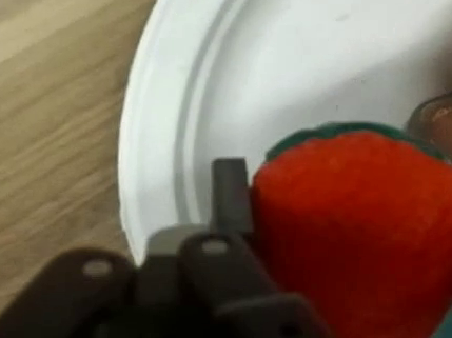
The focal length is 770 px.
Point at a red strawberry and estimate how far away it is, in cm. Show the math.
Position in the image: (362, 235)
Endpoints: (289, 147), (447, 310)
Apparent size = √((447 - 289)² + (310 - 147)²) = 227 px
Real size ≈ 4.4 cm
Distance = focal length · real size / apparent size = 770 · 4.4 / 227 = 14.9 cm
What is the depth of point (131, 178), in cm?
22.5
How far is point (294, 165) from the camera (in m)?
0.16
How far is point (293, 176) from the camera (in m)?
0.15
